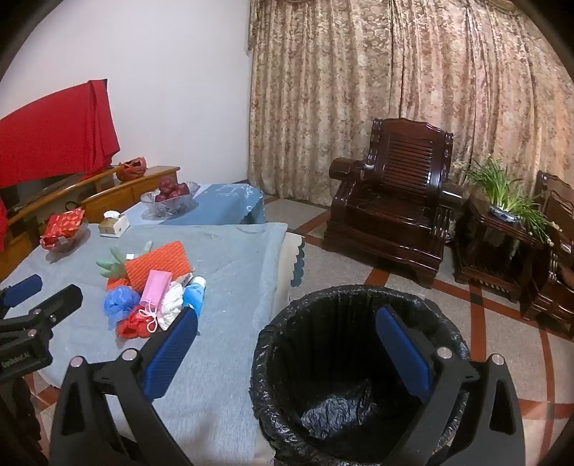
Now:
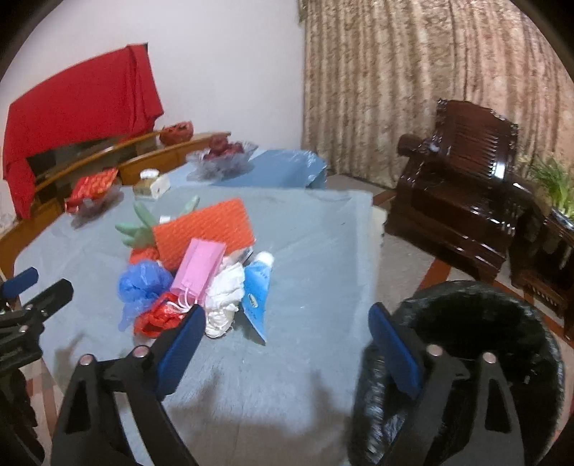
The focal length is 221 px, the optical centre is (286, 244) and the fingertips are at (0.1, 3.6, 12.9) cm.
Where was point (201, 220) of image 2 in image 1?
[155, 257]
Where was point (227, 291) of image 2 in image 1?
[173, 300]
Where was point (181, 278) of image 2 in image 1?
[145, 295]
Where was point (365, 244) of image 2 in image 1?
[269, 265]
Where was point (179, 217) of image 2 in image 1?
[141, 256]
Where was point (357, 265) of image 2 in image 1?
[260, 281]
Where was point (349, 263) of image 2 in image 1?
[256, 280]
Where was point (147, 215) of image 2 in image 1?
[119, 254]
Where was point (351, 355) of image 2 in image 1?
[251, 337]
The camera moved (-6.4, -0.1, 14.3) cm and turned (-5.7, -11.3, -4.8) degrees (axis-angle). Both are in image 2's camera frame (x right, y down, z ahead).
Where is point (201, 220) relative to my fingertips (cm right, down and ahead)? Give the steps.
Same point in image 1: (155, 257)
Lens distortion: too large to triangulate
Depth ≈ 27.1 cm
Right of the camera ≈ -11.0 cm
Down from the camera ≈ -3.1 cm
From the fingertips = (right, down, depth) - fingertips = (-11.0, -3.1, 27.1) - (0.1, 3.6, 12.9) = (-11.1, -6.7, 14.2) cm
Would the fingertips close on that exact spot? no
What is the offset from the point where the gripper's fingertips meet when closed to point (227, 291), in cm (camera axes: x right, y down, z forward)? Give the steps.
Same point in image 1: (173, 300)
Lens distortion: too large to triangulate
Depth ≈ 20.8 cm
Right of the camera ≈ -5.8 cm
Down from the camera ≈ 4.6 cm
From the fingertips = (right, down, depth) - fingertips = (-5.8, 4.6, 20.8) - (0.1, 3.6, 12.9) = (-5.9, 1.0, 7.9) cm
Would the fingertips close on that exact spot? no
